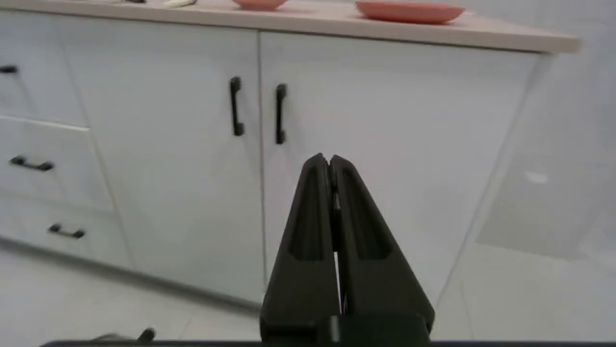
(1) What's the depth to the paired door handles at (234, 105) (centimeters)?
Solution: 52.3 cm.
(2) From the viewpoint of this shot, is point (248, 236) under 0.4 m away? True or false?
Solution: False.
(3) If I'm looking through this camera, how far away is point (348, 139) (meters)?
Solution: 0.520 m.
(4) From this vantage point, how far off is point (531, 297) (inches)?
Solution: 37.0 in.
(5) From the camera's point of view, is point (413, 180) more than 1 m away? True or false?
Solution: False.
